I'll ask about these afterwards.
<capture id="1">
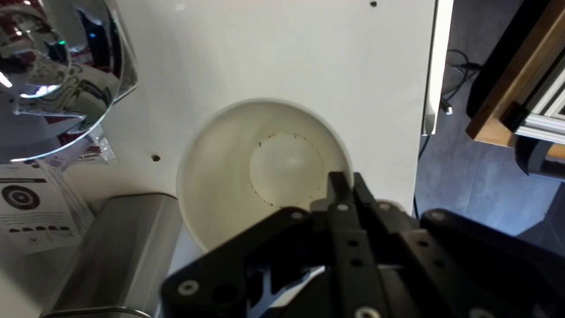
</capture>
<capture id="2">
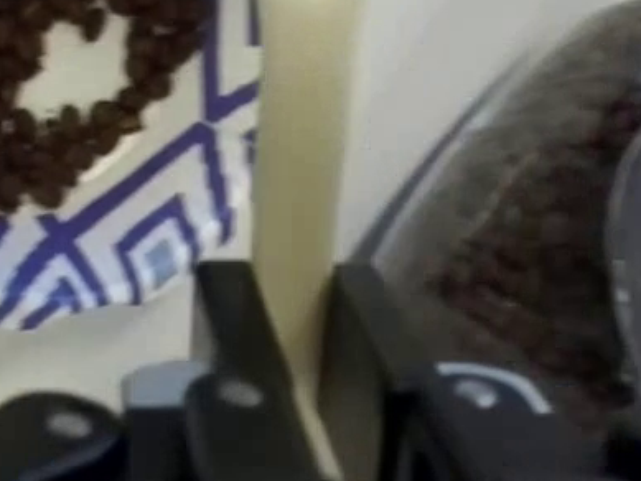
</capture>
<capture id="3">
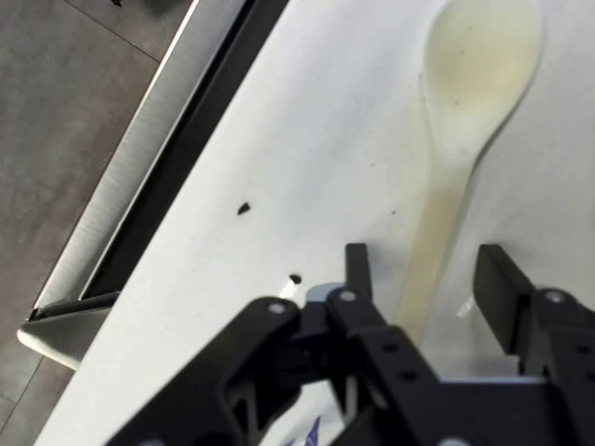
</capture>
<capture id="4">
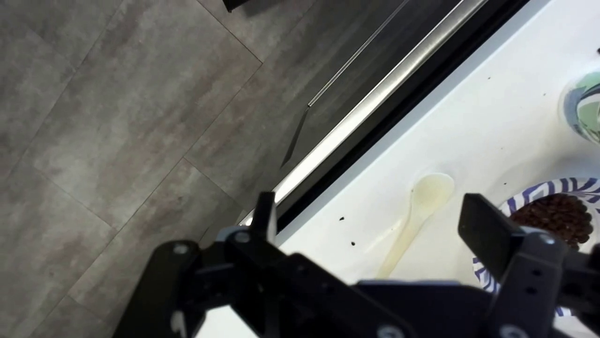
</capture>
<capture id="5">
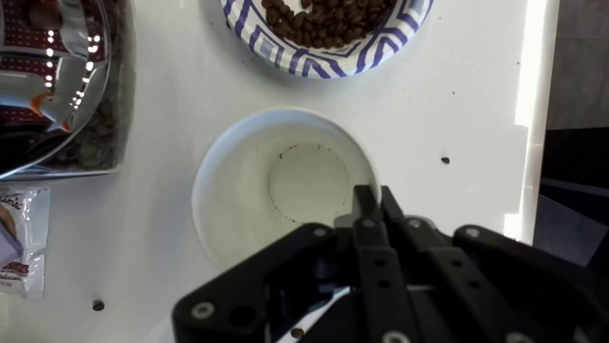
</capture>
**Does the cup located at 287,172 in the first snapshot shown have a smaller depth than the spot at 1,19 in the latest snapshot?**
no

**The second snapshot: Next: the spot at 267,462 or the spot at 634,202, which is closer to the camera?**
the spot at 267,462

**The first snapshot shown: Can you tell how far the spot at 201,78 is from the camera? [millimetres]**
354 mm

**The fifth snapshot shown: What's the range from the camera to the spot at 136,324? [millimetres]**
295 mm

